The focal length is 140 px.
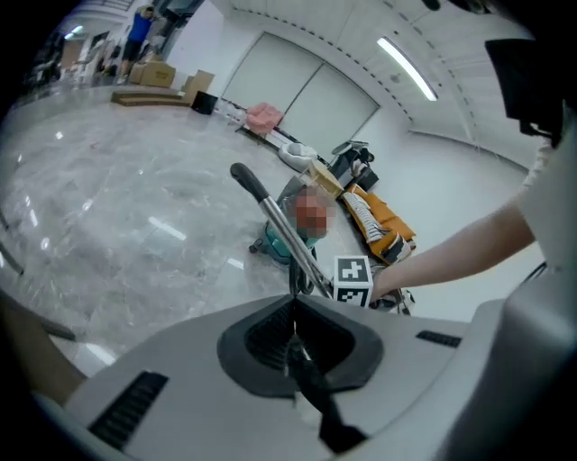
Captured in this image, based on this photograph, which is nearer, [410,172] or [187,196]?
[187,196]

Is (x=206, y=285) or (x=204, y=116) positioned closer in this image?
(x=206, y=285)

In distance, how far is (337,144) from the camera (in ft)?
10.083

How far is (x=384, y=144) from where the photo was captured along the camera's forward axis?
9.271 feet

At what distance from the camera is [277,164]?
7.508 ft

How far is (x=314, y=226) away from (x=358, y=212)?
5.935 ft

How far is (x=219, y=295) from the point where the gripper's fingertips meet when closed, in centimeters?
58.3

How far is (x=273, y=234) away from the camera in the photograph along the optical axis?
782mm

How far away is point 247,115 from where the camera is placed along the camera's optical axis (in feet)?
7.382

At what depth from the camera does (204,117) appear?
207.5cm

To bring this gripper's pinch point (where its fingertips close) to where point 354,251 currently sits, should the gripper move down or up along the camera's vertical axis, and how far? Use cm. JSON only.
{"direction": "down", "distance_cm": 23.7}

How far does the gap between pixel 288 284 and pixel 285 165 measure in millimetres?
2381

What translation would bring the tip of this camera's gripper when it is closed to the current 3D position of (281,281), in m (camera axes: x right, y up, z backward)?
(-0.064, -0.254, -0.663)

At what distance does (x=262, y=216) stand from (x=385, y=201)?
2663mm

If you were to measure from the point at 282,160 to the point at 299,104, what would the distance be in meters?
1.569

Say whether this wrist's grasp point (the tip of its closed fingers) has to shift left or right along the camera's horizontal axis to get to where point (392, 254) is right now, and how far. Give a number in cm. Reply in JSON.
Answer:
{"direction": "right", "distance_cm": 131.2}

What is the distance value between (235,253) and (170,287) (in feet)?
1.199

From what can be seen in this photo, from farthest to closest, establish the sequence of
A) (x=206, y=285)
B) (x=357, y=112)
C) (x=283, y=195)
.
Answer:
(x=357, y=112), (x=283, y=195), (x=206, y=285)

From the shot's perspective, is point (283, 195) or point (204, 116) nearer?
point (283, 195)

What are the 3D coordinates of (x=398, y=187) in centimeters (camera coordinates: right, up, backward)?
(221.1, 85.8, -231.3)

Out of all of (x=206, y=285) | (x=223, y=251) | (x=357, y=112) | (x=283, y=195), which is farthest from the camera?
(x=357, y=112)

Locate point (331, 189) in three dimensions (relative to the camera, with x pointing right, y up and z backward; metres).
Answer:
(0.494, 0.492, -1.607)

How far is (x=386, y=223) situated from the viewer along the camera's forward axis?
1.962 m

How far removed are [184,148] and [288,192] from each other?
4.062 ft

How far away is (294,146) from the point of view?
265.8cm

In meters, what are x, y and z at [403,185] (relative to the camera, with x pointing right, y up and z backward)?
(2.271, 0.901, -2.233)

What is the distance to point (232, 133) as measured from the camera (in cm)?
220.1
